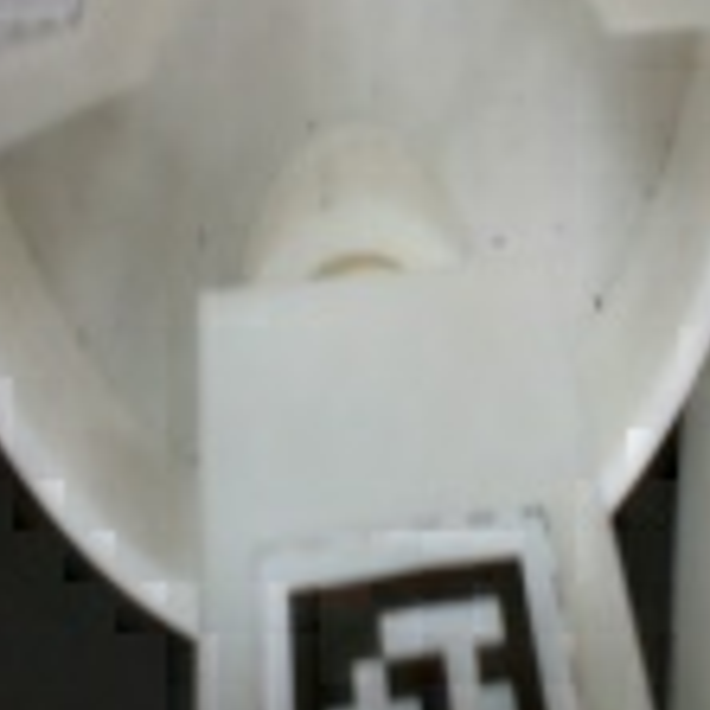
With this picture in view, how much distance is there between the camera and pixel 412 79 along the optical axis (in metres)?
0.130

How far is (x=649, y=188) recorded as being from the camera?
13.2cm

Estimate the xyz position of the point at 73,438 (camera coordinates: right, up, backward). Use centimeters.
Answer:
(-3.3, -0.5, -11.9)

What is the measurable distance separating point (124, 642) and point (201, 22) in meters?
0.057

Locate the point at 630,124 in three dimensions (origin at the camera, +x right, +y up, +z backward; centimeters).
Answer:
(3.6, 1.7, -13.1)

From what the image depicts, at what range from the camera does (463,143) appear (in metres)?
0.131

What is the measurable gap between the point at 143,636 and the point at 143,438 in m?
0.029

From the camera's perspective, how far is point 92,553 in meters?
0.116

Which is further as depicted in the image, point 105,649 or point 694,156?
point 105,649

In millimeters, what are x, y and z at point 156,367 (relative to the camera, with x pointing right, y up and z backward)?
(-26, -1, -132)

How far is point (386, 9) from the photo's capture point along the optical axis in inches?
5.04

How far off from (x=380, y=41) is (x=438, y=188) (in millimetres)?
13

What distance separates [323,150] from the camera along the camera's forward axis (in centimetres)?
12.7

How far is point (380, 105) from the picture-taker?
13.0cm

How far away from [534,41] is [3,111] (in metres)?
0.072

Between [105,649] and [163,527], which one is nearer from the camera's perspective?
[163,527]

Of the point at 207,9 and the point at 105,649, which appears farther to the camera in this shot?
the point at 105,649

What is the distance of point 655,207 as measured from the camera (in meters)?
0.130

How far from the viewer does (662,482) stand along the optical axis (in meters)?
0.151

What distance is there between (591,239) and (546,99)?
0.040 feet

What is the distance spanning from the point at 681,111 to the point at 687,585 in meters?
0.041
